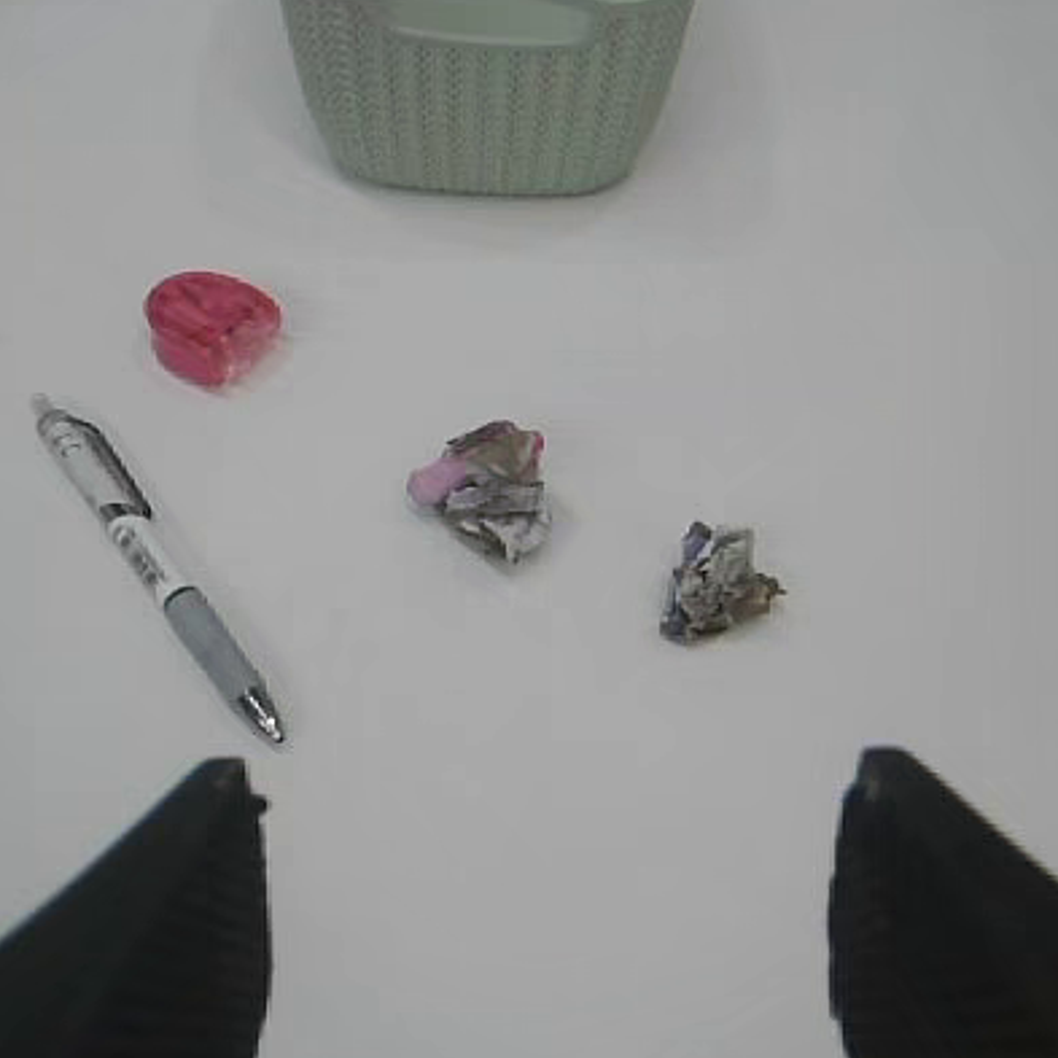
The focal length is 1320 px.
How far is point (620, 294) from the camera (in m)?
0.48
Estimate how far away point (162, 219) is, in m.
0.49
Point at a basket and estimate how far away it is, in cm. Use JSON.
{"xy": [491, 95], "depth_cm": 46.0}
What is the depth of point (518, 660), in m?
0.39
